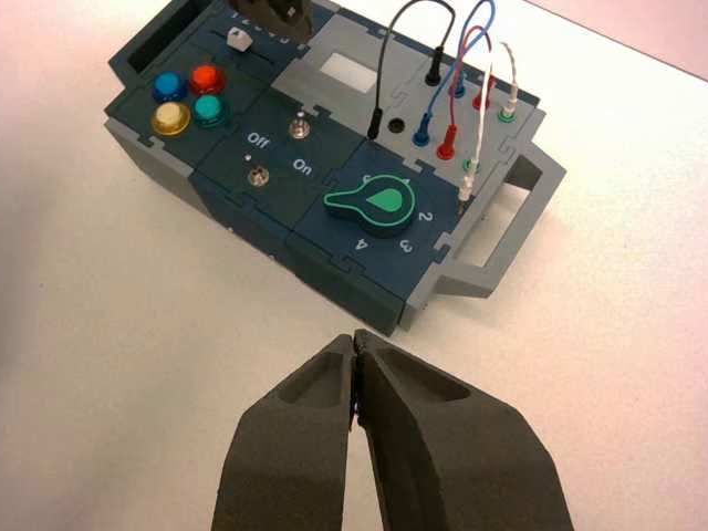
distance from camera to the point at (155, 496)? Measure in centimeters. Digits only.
36.5
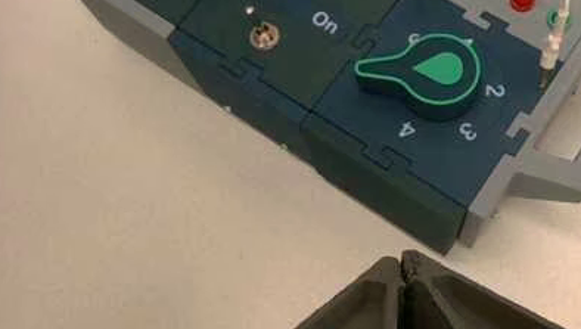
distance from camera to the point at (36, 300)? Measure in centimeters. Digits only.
42.7
